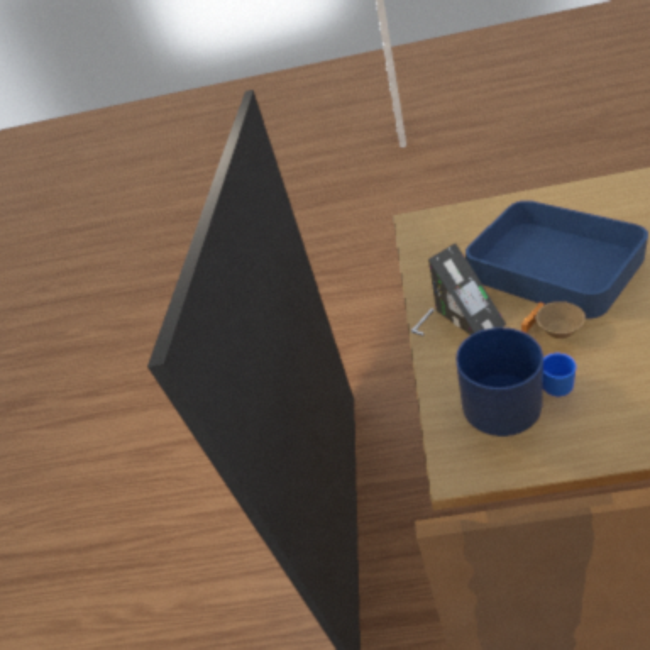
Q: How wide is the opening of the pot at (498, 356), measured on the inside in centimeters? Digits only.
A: 13.1
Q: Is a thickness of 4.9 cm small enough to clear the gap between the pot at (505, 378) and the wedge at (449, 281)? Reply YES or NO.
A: YES
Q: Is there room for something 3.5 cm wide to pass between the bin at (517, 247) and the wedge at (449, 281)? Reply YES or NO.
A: YES
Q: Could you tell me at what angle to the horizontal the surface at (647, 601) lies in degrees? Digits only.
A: 90
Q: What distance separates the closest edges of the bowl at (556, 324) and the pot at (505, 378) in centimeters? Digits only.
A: 10.2
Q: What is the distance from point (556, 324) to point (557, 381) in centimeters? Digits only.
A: 18.4
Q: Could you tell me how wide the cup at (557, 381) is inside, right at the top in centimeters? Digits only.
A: 5.2
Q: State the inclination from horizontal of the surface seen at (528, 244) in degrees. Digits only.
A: 0
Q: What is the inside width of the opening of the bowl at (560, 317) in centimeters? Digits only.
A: 8.3
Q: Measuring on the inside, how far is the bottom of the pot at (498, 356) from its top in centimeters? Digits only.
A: 11.6
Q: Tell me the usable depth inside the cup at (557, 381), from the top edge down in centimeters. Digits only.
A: 4.7
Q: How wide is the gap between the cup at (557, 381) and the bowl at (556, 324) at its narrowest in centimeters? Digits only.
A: 6.7
